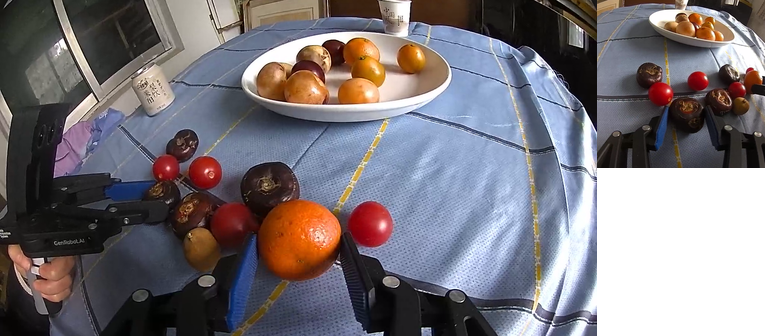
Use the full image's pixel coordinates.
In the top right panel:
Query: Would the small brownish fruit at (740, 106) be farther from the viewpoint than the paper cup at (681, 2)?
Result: nope
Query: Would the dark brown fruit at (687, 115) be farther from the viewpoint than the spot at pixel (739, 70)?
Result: nope
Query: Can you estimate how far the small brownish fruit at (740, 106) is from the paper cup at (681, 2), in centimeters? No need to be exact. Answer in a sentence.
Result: From the paper cup at (681, 2) to the small brownish fruit at (740, 106) it is 51cm.
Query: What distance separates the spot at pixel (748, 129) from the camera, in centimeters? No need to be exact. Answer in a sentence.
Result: The depth of the spot at pixel (748, 129) is 12cm.
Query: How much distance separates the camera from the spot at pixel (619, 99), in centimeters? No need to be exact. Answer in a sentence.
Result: The spot at pixel (619, 99) has a depth from the camera of 13cm.
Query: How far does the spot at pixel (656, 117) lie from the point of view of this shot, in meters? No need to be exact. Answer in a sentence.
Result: The z-distance from the camera to the spot at pixel (656, 117) is 0.10m.
